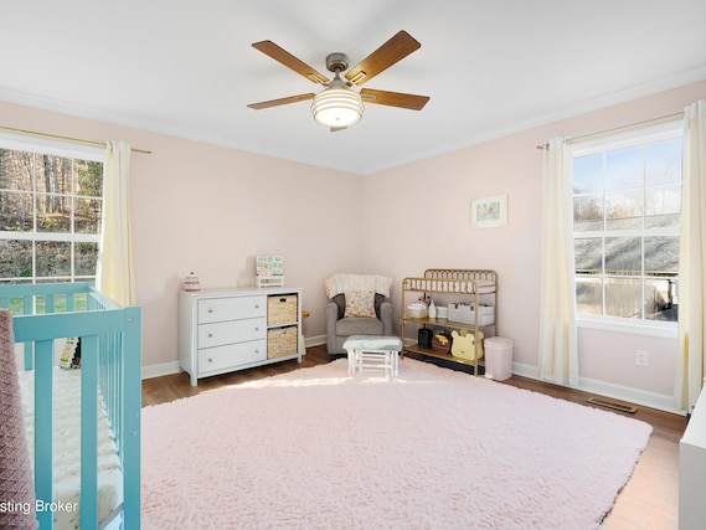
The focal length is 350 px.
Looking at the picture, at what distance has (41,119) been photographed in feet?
9.13

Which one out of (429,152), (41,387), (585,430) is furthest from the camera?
(429,152)

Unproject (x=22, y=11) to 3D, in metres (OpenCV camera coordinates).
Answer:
(-1.73, -1.33, 1.77)

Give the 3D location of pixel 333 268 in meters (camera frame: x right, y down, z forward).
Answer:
(-0.29, 0.05, 4.86)

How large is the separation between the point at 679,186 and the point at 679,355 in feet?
4.15

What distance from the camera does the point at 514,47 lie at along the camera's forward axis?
2201 millimetres

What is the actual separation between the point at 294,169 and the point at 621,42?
3.24m

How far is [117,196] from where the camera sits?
302 centimetres

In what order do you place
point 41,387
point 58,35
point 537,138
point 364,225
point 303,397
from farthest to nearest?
point 364,225 → point 537,138 → point 303,397 → point 58,35 → point 41,387

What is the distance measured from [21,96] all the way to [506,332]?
4.73 m

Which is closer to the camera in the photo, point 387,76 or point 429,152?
point 387,76

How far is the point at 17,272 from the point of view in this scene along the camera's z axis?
9.07 feet

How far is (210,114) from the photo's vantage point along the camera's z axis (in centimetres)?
311

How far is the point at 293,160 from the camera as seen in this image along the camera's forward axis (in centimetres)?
440

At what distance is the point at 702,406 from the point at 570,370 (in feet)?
6.56

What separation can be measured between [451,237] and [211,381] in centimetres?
295

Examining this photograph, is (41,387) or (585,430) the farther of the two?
(585,430)

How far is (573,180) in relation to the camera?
333cm

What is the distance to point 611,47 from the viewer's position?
224 cm

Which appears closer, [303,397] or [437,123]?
[303,397]

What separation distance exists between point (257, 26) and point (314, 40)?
33 cm

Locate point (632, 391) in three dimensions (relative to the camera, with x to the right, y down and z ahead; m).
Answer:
(2.22, 1.01, 2.93)

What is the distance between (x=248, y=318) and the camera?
11.5 feet
